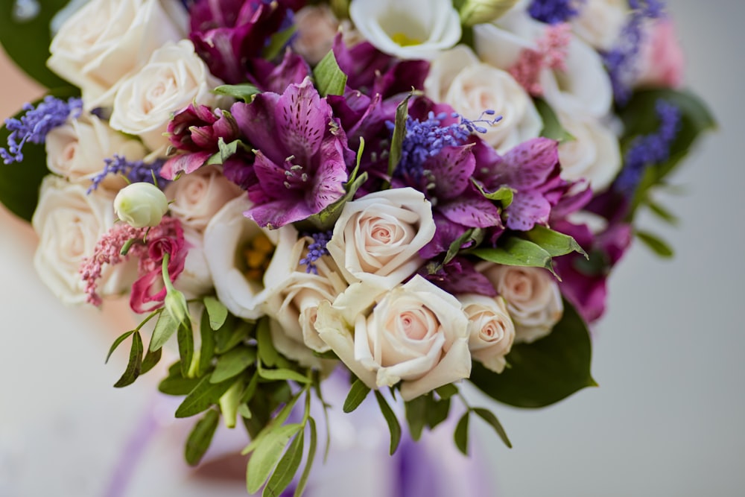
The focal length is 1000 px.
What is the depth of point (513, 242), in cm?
37.8
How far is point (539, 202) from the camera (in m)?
0.377
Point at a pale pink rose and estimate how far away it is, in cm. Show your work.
Location: (527, 298)
Edge pixels: (492, 262), (551, 328)
Size in pixels = √((551 − 492)² + (328 − 262)²) = 89 px
Real size ≈ 3.6 cm
Distance from the camera = focal length × real size / size in pixels = 1000 × 3.6 / 89 = 40.4 cm
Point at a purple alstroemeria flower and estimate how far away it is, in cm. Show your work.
Location: (293, 154)
Edge pixels: (289, 86), (298, 220)
Size in pixels = √((298 − 289)² + (220 − 86)²) = 134 px
Real size ≈ 4.9 cm
Distance from the camera = focal length × real size / size in pixels = 1000 × 4.9 / 134 = 36.6 cm
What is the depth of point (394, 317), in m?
0.353
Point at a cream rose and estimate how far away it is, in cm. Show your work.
Location: (404, 339)
Edge pixels: (320, 336), (466, 340)
Size in pixels = √((466 − 320)² + (340 − 336)²) = 146 px
Real size ≈ 5.2 cm
Distance from the camera = focal length × real size / size in pixels = 1000 × 5.2 / 146 = 35.6 cm
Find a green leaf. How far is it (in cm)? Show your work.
Location: (542, 367)
Edge pixels: (489, 396), (588, 342)
Size in pixels = √((588 − 489)² + (396 − 342)²) = 113 px
Real size ≈ 5.0 cm
Distance from the camera = focal length × real size / size in pixels = 1000 × 5.0 / 113 = 44.2 cm
